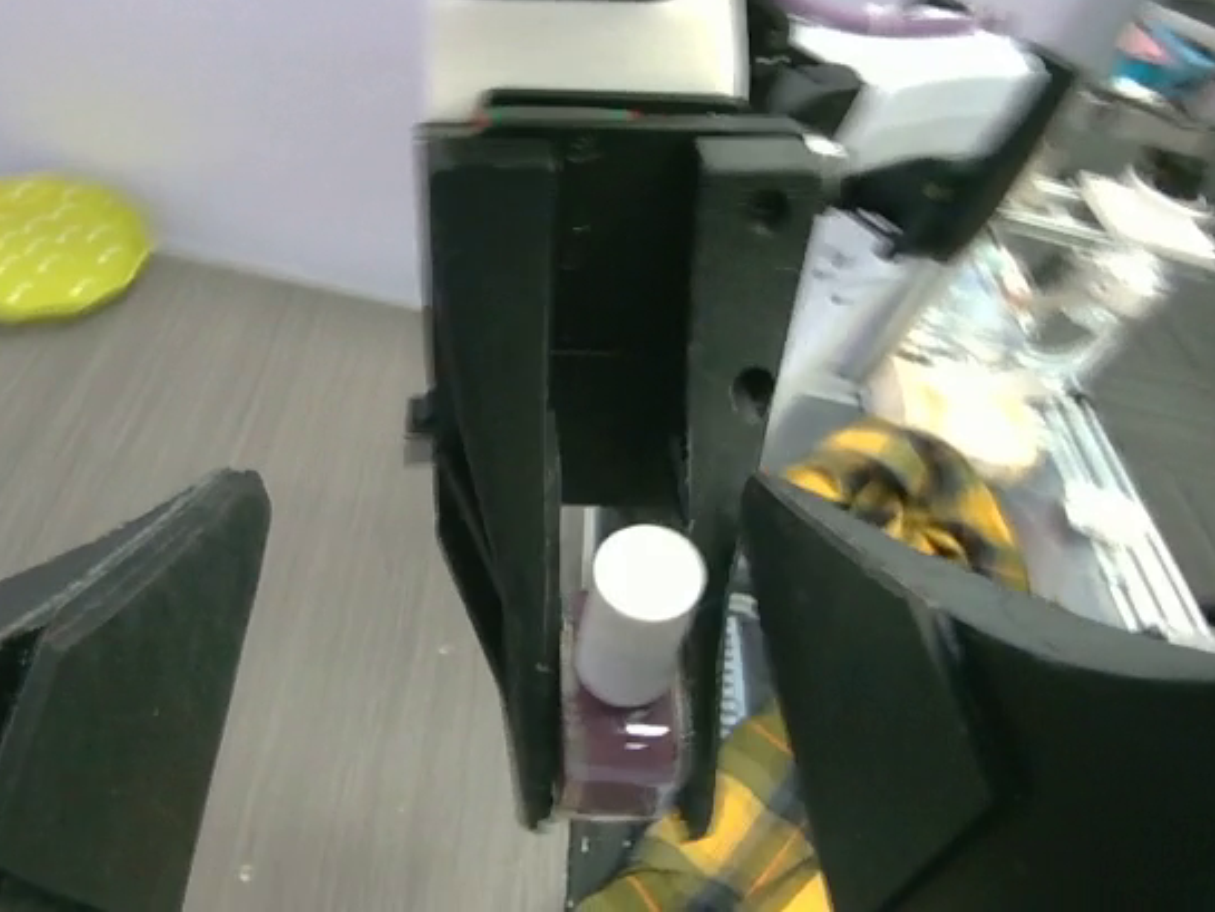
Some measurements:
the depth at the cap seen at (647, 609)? 126mm
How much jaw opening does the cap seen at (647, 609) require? 16mm
